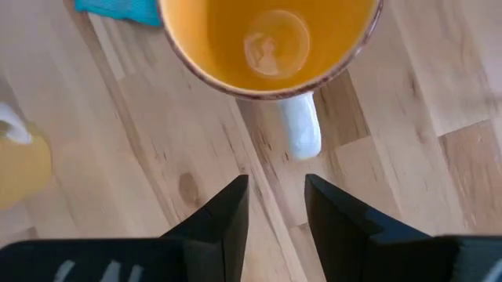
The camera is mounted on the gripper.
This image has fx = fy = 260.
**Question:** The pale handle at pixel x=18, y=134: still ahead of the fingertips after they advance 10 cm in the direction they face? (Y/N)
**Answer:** N.

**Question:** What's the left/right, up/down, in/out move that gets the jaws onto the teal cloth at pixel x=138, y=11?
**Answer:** Left by 9.9 cm, up by 8.0 cm and forward by 11.5 cm.

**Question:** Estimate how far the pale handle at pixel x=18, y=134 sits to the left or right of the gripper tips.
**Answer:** Left by 18.8 cm.

